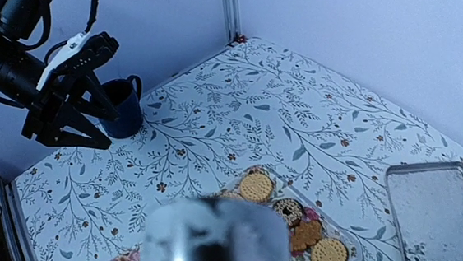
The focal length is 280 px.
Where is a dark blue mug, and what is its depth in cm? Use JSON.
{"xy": [118, 86], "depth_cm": 52.9}
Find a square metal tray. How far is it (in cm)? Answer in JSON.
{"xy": [430, 193], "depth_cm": 34.7}
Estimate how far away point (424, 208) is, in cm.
33.3
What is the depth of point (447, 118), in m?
0.416
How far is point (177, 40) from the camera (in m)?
0.686
